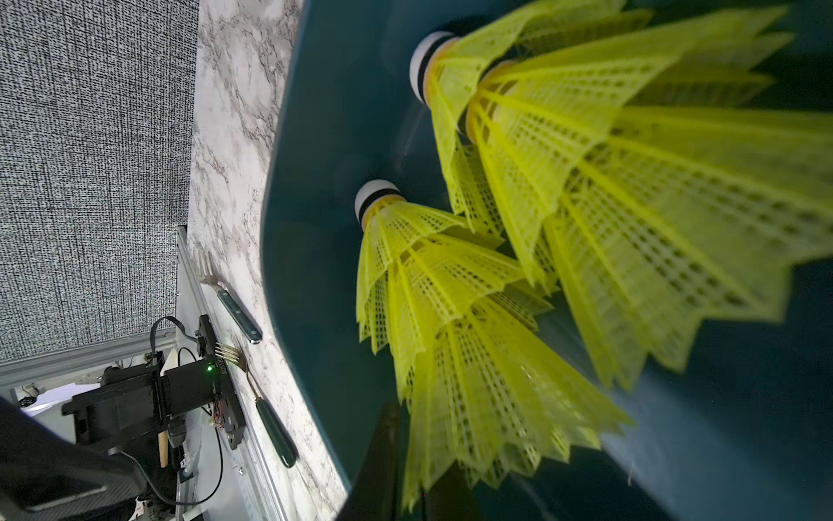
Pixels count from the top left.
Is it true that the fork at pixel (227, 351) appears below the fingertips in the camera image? No.
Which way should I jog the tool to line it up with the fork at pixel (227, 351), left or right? Left.
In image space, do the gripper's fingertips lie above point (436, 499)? Yes.
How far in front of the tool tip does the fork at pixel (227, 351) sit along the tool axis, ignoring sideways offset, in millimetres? ~233 mm.
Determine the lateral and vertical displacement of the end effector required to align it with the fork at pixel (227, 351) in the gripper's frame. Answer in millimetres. 244 mm to the left, then 200 mm down.
